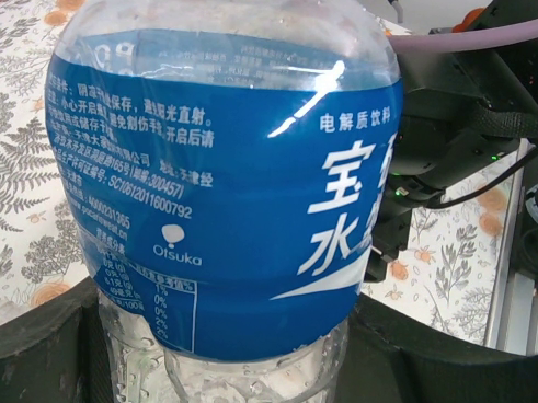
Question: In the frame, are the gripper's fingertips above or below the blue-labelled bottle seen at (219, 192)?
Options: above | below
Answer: below

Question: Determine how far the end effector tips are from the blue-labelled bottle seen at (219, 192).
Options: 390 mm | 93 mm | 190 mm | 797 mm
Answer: 93 mm

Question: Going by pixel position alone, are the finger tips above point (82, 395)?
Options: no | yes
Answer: yes

